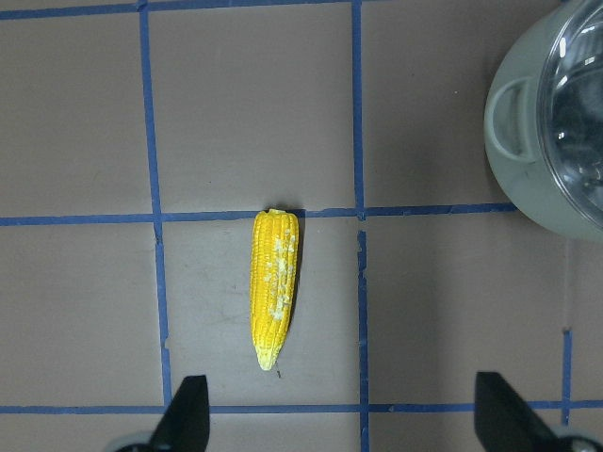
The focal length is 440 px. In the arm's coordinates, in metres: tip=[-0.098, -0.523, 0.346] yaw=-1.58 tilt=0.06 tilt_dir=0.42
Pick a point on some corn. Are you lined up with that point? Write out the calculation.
Corn: at (272, 282)
Where the gripper would land: (325, 260)
Error right in the picture ≈ -0.058 m
Error up in the picture ≈ -0.018 m
Picture right, in the arm's axes = (cos(yaw), sin(yaw)) = (cos(-1.58), sin(-1.58)) = (-0.009, -1.000)
Picture up, in the arm's axes = (-sin(yaw), cos(yaw)) = (1.000, -0.009)
Move = error right · picture right + error up · picture up = -0.058 · (-0.009, -1.000) + (-0.018) · (1.000, -0.009) = (-0.017, 0.058) m
New position = tip + move = (-0.098, -0.523) + (-0.017, 0.058) = (-0.115, -0.465) m
Length of the move = √((-0.017)² + 0.058²) = 0.060 m
Lined up (within 0.02 m)? 0.060 ≥ 0.02, so no
